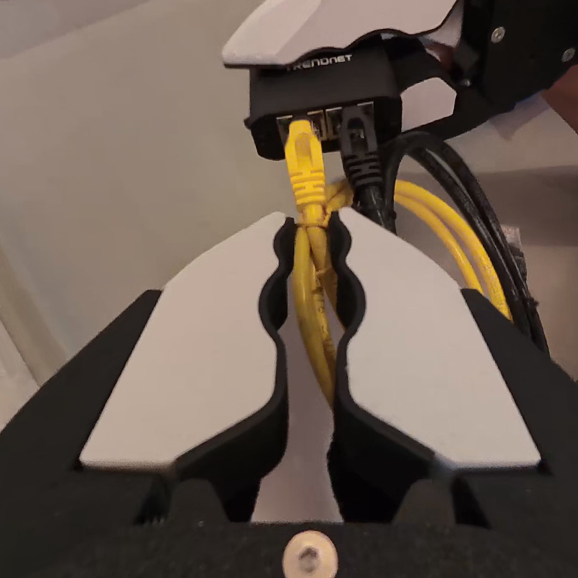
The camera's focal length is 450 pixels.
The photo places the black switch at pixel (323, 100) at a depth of 14.5 centimeters.
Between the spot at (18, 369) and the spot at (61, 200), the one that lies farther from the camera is the spot at (61, 200).
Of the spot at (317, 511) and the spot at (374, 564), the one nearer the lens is the spot at (374, 564).
